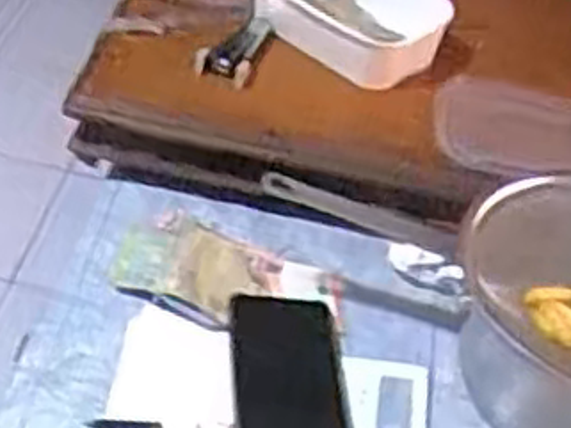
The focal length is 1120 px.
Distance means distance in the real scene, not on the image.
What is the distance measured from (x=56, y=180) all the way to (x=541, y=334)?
4.300ft

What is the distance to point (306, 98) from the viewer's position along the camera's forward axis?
922 mm

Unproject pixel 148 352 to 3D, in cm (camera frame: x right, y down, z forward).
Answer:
(-9.4, 9.5, 77.2)

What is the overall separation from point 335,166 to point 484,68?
21.3cm

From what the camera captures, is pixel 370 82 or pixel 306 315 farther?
pixel 370 82

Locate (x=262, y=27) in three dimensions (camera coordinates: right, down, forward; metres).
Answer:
(-0.019, -0.157, 0.932)

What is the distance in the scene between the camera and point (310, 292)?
2.760ft

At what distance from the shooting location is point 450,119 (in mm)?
929

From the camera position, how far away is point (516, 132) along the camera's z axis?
36.61 inches

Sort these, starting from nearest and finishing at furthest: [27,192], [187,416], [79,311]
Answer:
[187,416] → [79,311] → [27,192]

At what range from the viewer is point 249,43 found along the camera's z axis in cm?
89.2

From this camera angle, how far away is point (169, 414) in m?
0.733

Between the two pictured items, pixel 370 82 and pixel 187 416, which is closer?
pixel 187 416

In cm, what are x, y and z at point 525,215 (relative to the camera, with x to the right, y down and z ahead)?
(17.4, 0.1, 81.1)

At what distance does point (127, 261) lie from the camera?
0.826 metres

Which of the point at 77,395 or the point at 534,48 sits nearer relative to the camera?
the point at 77,395

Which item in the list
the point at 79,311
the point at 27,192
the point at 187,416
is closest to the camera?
the point at 187,416

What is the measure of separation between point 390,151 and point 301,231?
0.100m

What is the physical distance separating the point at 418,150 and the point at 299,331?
0.563ft

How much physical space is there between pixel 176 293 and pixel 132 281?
3.4 centimetres

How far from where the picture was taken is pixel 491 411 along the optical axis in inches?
30.51

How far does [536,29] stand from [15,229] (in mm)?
1115

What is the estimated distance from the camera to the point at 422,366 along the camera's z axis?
0.797 meters
